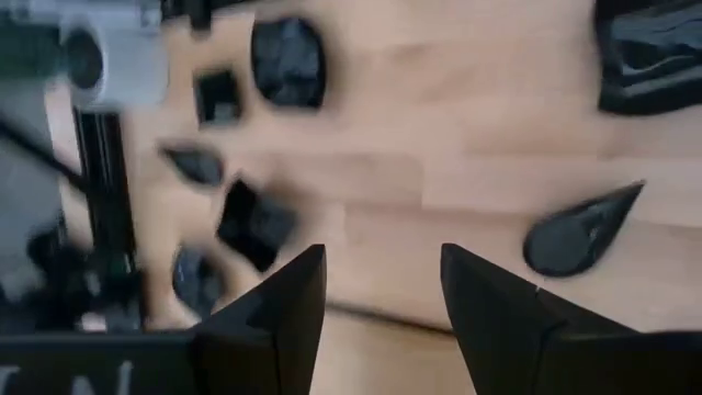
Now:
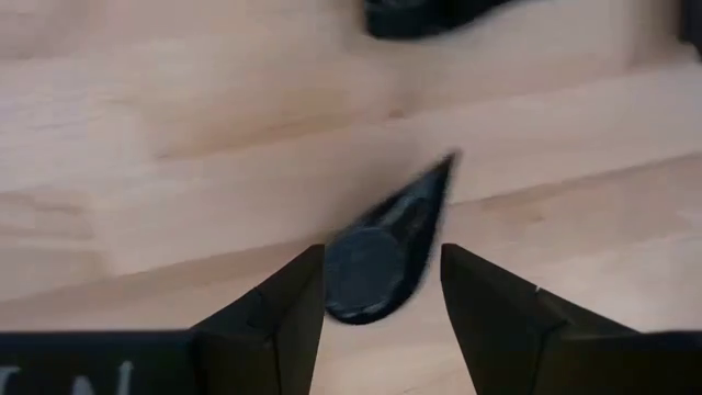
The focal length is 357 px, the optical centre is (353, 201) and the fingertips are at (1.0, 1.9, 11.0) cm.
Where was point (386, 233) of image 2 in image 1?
[578, 225]
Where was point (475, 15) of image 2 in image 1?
[676, 108]
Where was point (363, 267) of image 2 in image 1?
[557, 242]
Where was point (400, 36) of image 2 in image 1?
[620, 113]
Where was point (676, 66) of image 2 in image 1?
out of view
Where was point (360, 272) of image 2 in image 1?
[554, 244]
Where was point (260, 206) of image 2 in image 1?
[508, 189]
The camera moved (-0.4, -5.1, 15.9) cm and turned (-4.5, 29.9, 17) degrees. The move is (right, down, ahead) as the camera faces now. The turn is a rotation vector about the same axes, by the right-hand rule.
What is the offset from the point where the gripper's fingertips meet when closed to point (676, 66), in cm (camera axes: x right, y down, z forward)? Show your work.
In image 1: out of view, so can't triangulate
Depth by eye ≈ 17.1 cm
Right of the camera ≈ 15.7 cm
Down from the camera ≈ -6.6 cm
Offset = (right, down, depth) - fingertips = (15.7, -6.6, 17.1) - (1.0, 1.9, 11.0) = (14.7, -8.5, 6.1) cm
Between the fingers? no
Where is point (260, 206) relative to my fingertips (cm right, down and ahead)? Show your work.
In image 1: (508, 189)
Lens distortion: small
Without the rotation = (508, 189) rotated by (4.5, -29.9, -17) degrees = (302, 147)
Shift in y = 147 - 206 = -59 px
Pixels from centre = 147 - 201 = -54 px
Depth = (focal length · move down - pixels from centre · move ahead) / shift = (357 · (-5.1) - (-54) · 15.9) / (-59) = (-1820.7 - (-858.6)) / (-59) = -962.1 / (-59) = 16.3 cm
Right of the camera = (x - centre x) · depth / focal length = (260 - 353) · 16.3 / 357 = -4.2 cm
Down from the camera = (y - centre y) · depth / focal length = (206 - 201) · 16.3 / 357 = 0.2 cm
Offset = (right, down, depth) - fingertips = (-4.2, 0.2, 16.3) - (1.0, 1.9, 11.0) = (-5.2, -1.7, 5.3) cm
Between the fingers? no
